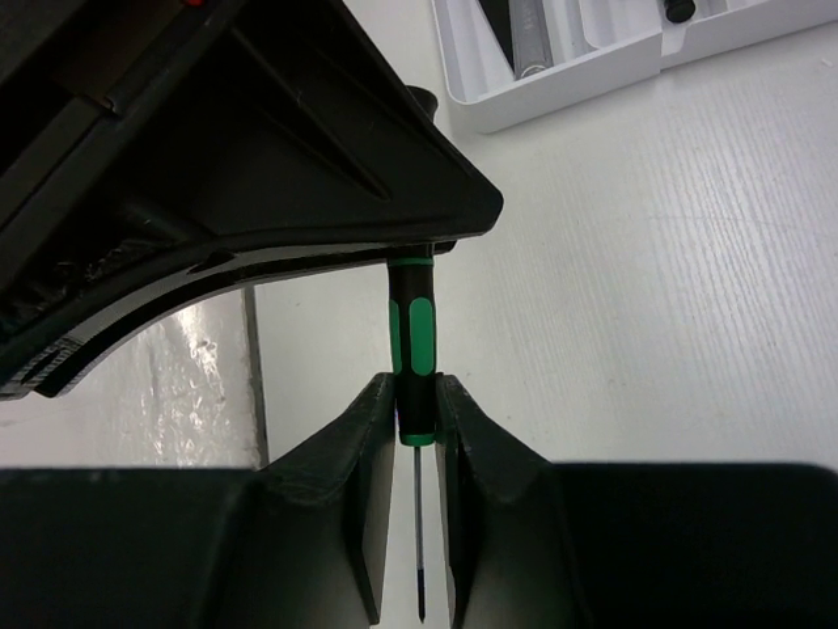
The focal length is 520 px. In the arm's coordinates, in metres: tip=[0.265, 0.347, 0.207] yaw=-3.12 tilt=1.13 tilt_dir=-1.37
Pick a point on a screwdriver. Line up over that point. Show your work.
Screwdriver: at (411, 304)
Spot straight below the gripper: (414, 384)
Error right in the picture ~ 0.006 m
Error up in the picture ~ 0.019 m
Picture right, in the arm's axes = (cos(yaw), sin(yaw)) = (cos(-3.12), sin(-3.12)) = (-1.000, -0.022)
Picture up, in the arm's axes = (-sin(yaw), cos(yaw)) = (0.022, -1.000)
Move = error right * picture right + error up * picture up = 0.006 * (-1.000, -0.022) + 0.019 * (0.022, -1.000) = (-0.006, -0.019) m
Goal = tip + move = (0.265, 0.347) + (-0.006, -0.019) = (0.259, 0.328) m
Length of the move = sqrt((-0.006)**2 + (-0.019)**2) = 0.01992 m
Lined up already (within 0.02 m)? 0.01992 < 0.02, so yes
